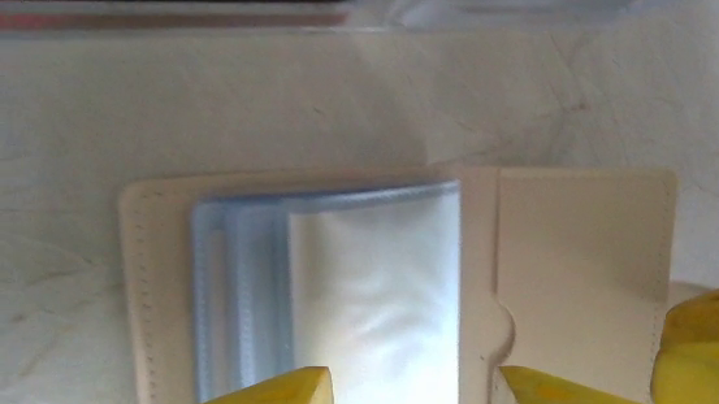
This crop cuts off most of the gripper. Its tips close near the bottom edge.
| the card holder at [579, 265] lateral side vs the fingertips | right |
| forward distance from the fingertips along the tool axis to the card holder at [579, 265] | 7 centimetres |
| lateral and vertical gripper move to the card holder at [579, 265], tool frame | right 6 centimetres and down 2 centimetres |
